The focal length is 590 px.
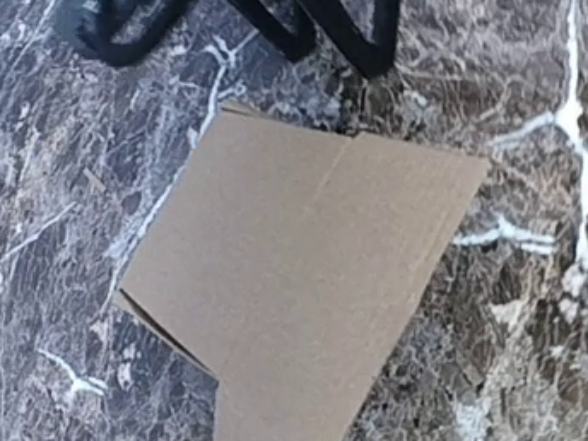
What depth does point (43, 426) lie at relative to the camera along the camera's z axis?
1.176 feet

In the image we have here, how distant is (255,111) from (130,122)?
0.336 feet

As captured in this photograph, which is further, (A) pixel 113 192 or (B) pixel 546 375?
(A) pixel 113 192

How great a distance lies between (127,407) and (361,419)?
0.146m

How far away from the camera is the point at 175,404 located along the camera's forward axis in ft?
1.054

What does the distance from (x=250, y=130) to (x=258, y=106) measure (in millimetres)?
98

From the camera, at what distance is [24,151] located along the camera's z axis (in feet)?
1.463

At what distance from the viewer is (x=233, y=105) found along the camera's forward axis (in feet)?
1.197

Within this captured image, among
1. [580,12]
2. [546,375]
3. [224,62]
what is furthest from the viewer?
[224,62]

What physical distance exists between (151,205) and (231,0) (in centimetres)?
14.7

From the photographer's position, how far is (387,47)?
23.3cm

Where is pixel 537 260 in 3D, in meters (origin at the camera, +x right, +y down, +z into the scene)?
(0.114, 0.020, 0.260)

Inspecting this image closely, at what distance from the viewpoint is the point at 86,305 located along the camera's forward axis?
1.214 ft

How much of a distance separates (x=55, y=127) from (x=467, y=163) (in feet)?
1.177

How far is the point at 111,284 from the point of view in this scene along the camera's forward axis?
0.365 metres

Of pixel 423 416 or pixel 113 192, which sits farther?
pixel 113 192

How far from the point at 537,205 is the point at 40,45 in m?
0.440

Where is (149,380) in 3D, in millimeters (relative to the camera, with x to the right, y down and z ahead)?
(-86, 95, 333)

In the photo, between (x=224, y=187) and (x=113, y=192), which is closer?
(x=224, y=187)

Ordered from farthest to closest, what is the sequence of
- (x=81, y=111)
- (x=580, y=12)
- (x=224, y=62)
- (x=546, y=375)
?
(x=81, y=111), (x=224, y=62), (x=580, y=12), (x=546, y=375)

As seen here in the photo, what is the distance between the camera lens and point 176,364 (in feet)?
1.078

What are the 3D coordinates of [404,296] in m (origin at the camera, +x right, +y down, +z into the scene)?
(0.034, 0.024, 0.179)

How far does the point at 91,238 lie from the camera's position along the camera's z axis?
38.5 centimetres
